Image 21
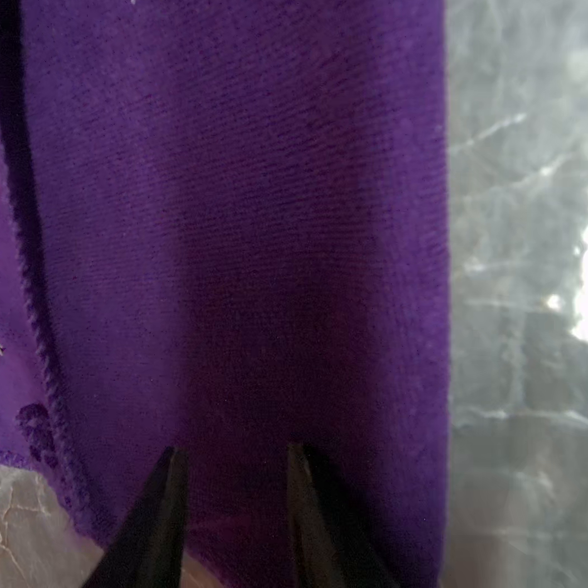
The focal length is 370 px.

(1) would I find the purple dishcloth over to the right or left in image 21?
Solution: left
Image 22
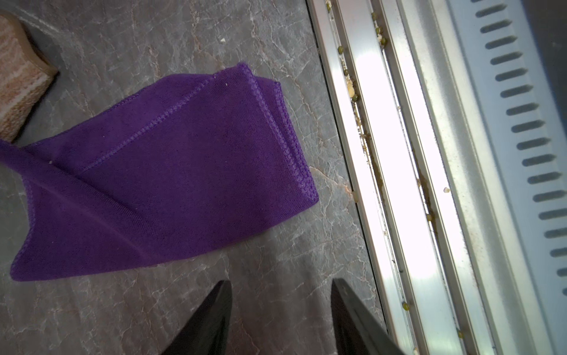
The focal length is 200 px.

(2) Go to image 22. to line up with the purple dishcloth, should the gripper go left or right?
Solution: left
